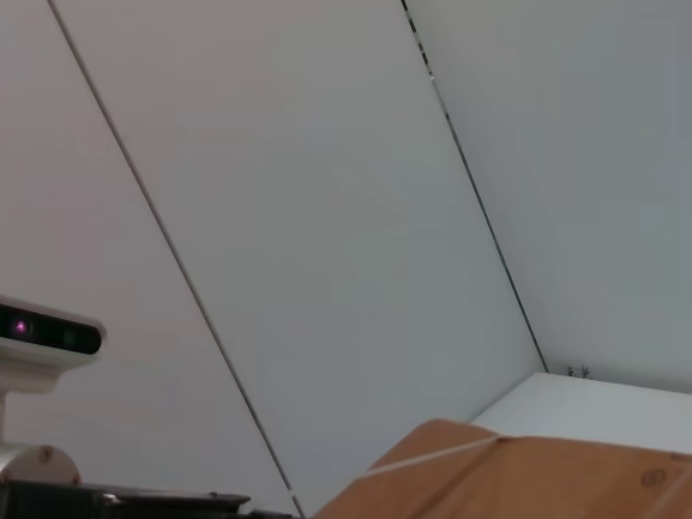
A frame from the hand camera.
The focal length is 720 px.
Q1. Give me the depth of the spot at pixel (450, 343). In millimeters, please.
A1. 928 mm

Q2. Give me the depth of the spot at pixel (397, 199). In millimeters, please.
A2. 881 mm

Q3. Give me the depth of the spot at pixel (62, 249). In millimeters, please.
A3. 687 mm

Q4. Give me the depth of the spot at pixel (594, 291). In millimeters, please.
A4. 878 mm

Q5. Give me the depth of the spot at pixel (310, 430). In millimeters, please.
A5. 828 mm

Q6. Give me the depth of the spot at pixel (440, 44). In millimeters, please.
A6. 882 mm

